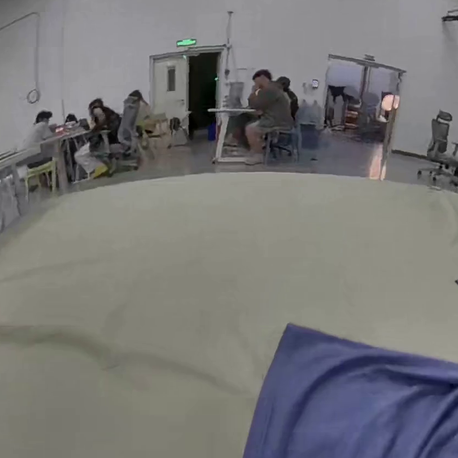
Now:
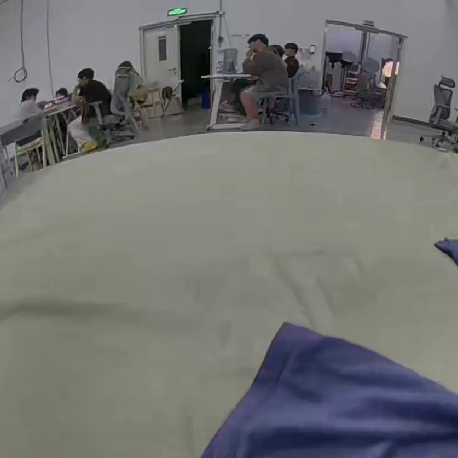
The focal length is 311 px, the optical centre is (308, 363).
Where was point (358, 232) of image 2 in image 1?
[354, 276]
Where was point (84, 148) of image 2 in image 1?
[93, 174]
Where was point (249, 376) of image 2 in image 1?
[260, 403]
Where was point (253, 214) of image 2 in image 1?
[260, 258]
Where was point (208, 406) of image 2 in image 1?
[225, 427]
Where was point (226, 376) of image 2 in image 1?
[241, 403]
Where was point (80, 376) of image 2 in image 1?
[111, 398]
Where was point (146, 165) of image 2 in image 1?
[160, 202]
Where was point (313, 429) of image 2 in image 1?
[313, 447]
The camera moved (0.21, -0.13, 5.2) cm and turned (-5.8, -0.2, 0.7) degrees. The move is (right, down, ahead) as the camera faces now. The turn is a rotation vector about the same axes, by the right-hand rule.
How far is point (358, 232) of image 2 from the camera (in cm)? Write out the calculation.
Same point in image 1: (354, 276)
Lens distortion: too large to triangulate
Depth ≈ 41.9 cm
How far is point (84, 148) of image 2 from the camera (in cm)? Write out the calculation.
Same point in image 1: (93, 174)
Lens distortion: too large to triangulate
Depth ≈ 275.3 cm
